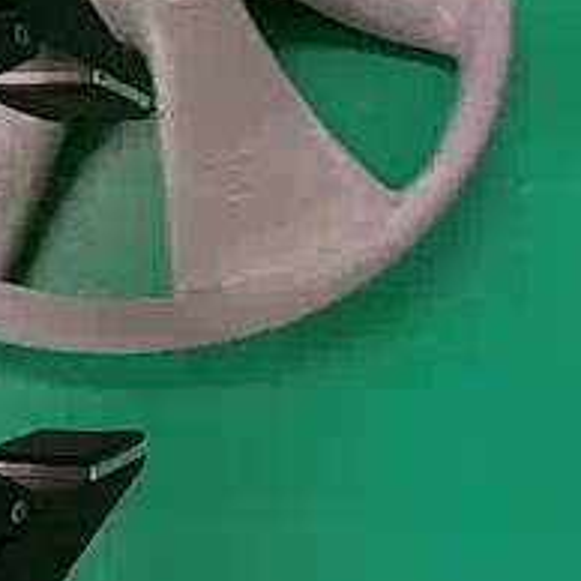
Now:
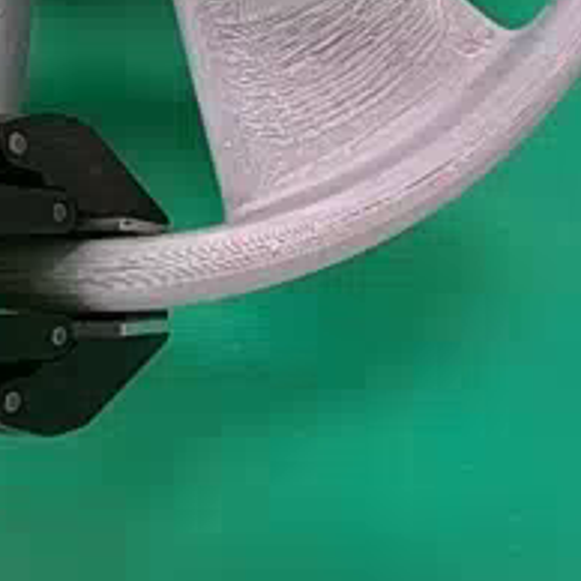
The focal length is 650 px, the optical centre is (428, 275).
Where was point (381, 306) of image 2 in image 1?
[526, 261]
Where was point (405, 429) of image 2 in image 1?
[548, 377]
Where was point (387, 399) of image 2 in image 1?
[531, 347]
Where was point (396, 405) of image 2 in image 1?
[540, 353]
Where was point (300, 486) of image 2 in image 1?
[450, 417]
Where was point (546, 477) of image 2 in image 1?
out of view
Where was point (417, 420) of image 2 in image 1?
[560, 369]
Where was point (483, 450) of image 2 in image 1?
out of view
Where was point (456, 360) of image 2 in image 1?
out of view
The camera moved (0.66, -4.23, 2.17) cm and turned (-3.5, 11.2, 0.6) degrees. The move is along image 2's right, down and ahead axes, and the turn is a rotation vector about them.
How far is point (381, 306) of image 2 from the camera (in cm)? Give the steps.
Match in image 1: (526, 261)
Lens distortion: small
Without the rotation = (526, 261) rotated by (3.5, -11.2, -0.6) degrees = (398, 221)
Parallax in y = 221 - 306 = -85 px
Pixels from centre = 221 - 275 = -54 px
Depth = (focal length * move down - pixels from centre * move ahead) / parallax = (650 * (-4.23) - (-54) * 2.17) / (-85) = (-2749.5 - (-117.18)) / (-85) = -2632.32 / (-85) = 31.0 cm
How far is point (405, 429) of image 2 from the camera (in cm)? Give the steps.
Match in image 1: (548, 377)
Lens distortion: small
Without the rotation = (548, 377) rotated by (3.5, -11.2, -0.6) degrees = (420, 335)
Parallax in y = 335 - 429 = -94 px
Pixels from centre = 335 - 275 = 60 px
Depth = (focal length * move down - pixels from centre * move ahead) / parallax = (650 * (-4.23) - 60 * 2.17) / (-94) = (-2749.5 - 130.2) / (-94) = -2879.7 / (-94) = 30.6 cm
